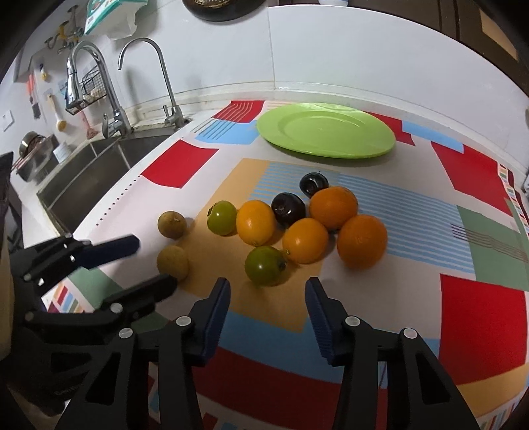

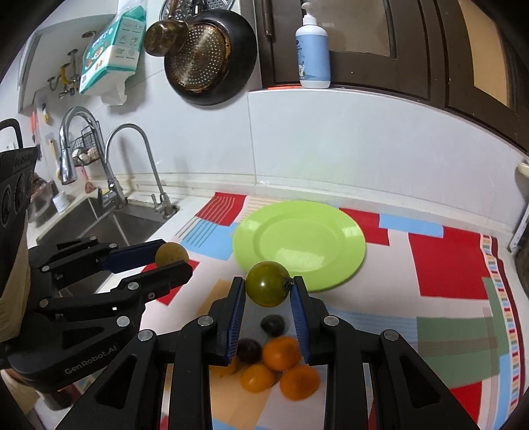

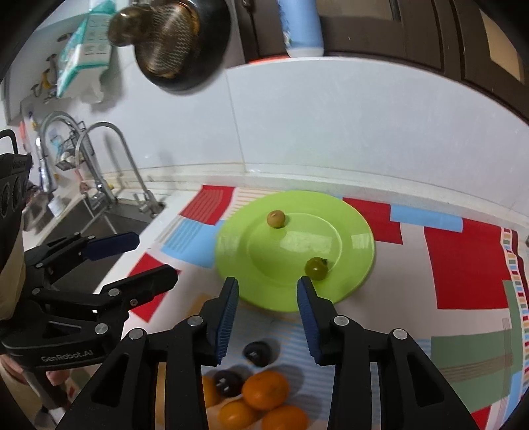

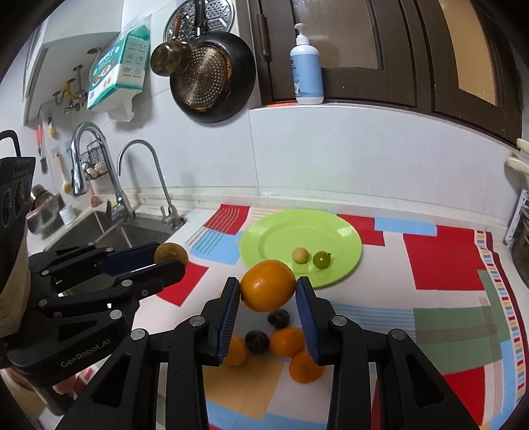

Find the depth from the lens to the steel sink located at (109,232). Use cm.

55.9 cm

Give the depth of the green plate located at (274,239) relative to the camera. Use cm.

39.2 cm

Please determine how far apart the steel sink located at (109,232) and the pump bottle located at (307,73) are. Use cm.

75.0 cm

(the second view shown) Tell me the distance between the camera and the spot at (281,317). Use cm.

21.7 cm

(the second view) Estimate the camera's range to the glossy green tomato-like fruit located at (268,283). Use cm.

11.0 cm

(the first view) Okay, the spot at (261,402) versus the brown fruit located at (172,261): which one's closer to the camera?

The spot at (261,402)

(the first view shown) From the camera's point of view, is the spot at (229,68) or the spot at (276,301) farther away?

The spot at (229,68)

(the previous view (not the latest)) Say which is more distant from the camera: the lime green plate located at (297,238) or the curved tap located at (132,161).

The curved tap

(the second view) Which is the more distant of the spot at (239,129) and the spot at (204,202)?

The spot at (204,202)

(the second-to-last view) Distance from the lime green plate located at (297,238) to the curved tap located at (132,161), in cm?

36.8 cm

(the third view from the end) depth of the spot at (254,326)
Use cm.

22.9 cm

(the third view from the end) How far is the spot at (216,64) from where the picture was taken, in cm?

27.0 cm

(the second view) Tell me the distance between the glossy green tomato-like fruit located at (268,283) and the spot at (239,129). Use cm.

36.7 cm

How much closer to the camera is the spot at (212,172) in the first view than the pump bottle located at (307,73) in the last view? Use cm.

5.7 cm

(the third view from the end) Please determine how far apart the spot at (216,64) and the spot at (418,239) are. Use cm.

50.0 cm

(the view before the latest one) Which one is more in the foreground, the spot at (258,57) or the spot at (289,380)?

The spot at (289,380)

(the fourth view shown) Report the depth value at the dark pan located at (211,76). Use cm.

31.3 cm

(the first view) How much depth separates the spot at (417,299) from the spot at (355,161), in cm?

11.6 cm

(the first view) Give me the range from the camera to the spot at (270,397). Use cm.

9.3 cm

